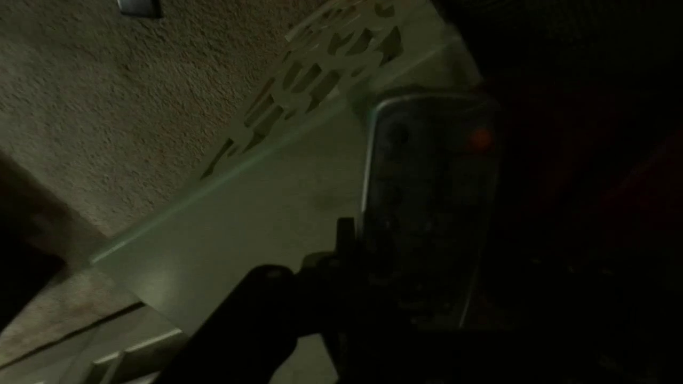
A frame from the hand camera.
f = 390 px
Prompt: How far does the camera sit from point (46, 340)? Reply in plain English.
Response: Point (46, 340) lies at roughly 168.1 centimetres from the camera.

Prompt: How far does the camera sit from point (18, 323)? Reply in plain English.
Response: Point (18, 323) lies at roughly 161.2 centimetres from the camera.

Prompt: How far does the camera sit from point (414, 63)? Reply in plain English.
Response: Point (414, 63) lies at roughly 16.7 centimetres from the camera.

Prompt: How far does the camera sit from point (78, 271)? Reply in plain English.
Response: Point (78, 271) lies at roughly 140.2 centimetres from the camera.

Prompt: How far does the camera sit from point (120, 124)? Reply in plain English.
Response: Point (120, 124) lies at roughly 103.6 centimetres from the camera.

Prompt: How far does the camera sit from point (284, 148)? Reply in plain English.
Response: Point (284, 148) lies at roughly 19.4 centimetres from the camera.

